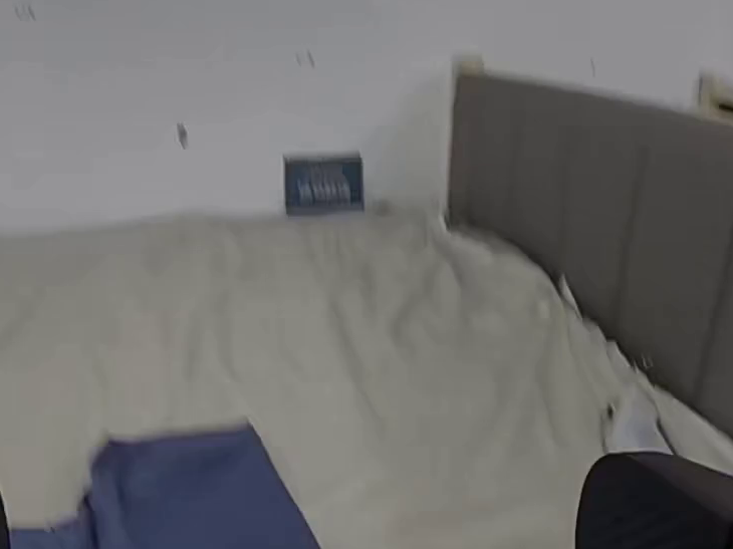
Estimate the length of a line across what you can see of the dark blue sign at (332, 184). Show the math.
Real size ≈ 18.2 cm
Opposite edges: (284, 186), (363, 183)
Size in the image = sqrt((363 - 284)^2 + (186 - 183)^2) = 79 px
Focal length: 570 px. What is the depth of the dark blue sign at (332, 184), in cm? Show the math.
Depth = focal length * real size / size in the image = 570 * 18.2 / 79 = 131.3 cm
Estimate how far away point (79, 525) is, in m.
0.399
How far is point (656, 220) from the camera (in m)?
0.546
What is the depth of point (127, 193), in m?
1.233
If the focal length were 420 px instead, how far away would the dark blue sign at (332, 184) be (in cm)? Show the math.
Depth = focal length * real size / size in the image = 420 * 18.2 / 79 = 96.8 cm
